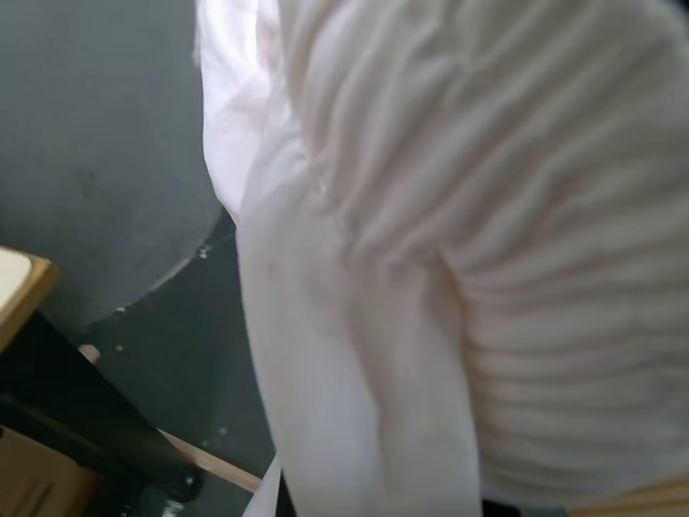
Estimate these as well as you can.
distance camera pixel [430, 71]
In mm, please. Leave out the unit. 103
What's the spatial distance between pixel [604, 96] and pixel [430, 71]? In mm, please. Leave out the unit. 41
In the actual world, pixel [554, 147] is how far from pixel [535, 145]? In mm, please. Leave out the unit. 5
Give me the depth of pixel [528, 71]. In mm, please. Leave out the unit. 100
Distance from pixel [588, 206] to pixel [528, 71]? In mm, please. Leave out the unit. 36
From where this photo was taken, how far away is pixel [535, 145]? In mm, please. Leave out the unit. 102
